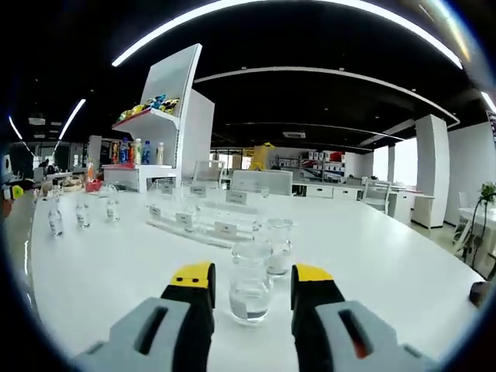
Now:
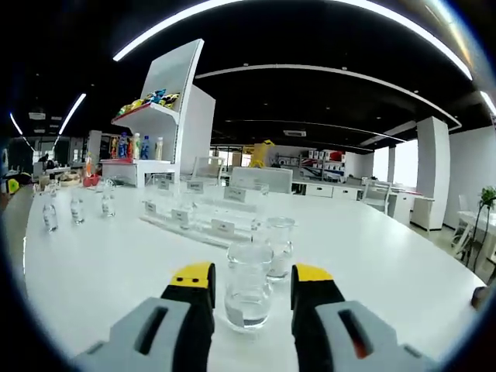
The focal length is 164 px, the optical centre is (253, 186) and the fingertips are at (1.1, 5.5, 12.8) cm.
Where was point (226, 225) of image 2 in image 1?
[229, 226]
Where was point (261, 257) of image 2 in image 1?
[262, 253]
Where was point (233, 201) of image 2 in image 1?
[235, 204]
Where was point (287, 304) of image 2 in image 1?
[287, 301]
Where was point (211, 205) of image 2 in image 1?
[213, 208]
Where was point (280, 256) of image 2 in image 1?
[279, 255]
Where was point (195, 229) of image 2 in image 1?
[199, 231]
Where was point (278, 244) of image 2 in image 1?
[278, 243]
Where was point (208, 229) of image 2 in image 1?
[211, 231]
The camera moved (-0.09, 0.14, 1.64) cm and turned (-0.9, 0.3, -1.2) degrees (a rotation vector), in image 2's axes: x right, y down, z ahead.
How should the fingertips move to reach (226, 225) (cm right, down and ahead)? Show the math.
Match in image 1: (229, 226)
Lens distortion: small
Corrected for the turn = (229, 226) rotated by (0.9, -0.3, 1.2) degrees = (227, 223)
Parallax in y = 223 - 225 = -2 px, too small to triangulate
Estimated depth ≈ 30.5 cm
Right of the camera ≈ -5.2 cm
Down from the camera ≈ 7.4 cm
From the fingertips = (right, down, depth) - fingertips = (-5.2, 7.4, 30.5) - (1.1, 5.5, 12.8) = (-6.3, 1.9, 17.7) cm
If I closed now, would that point be between the fingertips? no
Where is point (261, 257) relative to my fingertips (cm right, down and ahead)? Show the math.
Match in image 1: (262, 253)
Lens distortion: small
Corrected for the turn = (262, 253) rotated by (0.9, -0.3, 1.2) degrees = (260, 250)
Parallax in y = 250 - 257 = -7 px, too small to triangulate
Estimated depth ≈ 11.4 cm
Right of the camera ≈ 0.6 cm
Down from the camera ≈ 5.3 cm
From the fingertips = (right, down, depth) - fingertips = (0.6, 5.3, 11.4) - (1.1, 5.5, 12.8) = (-0.5, -0.2, -1.4) cm
If I closed now, would that point be between the fingertips? yes
